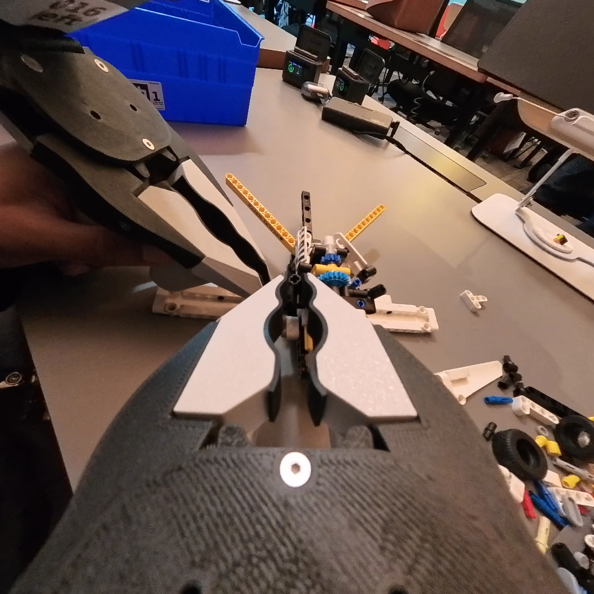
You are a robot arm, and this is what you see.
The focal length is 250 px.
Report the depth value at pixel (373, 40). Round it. 205 cm
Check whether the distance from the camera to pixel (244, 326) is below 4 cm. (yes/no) no
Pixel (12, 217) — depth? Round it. 12 cm
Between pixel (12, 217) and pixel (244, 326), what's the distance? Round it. 13 cm
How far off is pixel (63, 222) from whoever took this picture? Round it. 13 cm
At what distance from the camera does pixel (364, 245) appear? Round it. 28 cm
